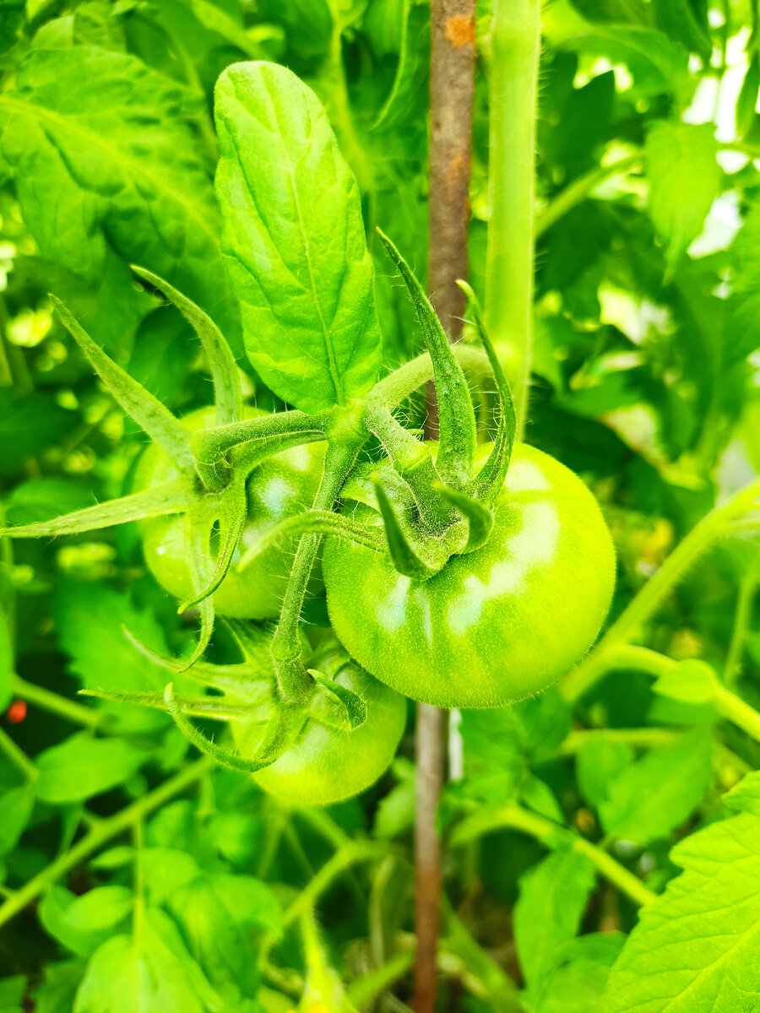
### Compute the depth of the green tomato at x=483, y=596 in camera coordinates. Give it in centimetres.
18.5 cm from the camera.

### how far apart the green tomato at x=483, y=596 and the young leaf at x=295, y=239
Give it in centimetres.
Around 7.0 cm.

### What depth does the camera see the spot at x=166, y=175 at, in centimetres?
Roughly 24.9 cm from the viewpoint.

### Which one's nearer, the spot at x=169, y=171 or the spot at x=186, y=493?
Going with the spot at x=186, y=493.

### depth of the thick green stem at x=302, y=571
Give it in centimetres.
19.6 cm or so.

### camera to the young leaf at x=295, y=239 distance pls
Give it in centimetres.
Somewhere near 17.7 cm.

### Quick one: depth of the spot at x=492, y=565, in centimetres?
About 18.6 cm from the camera.

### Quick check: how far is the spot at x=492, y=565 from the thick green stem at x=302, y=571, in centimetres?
Roughly 3.6 cm in a straight line.

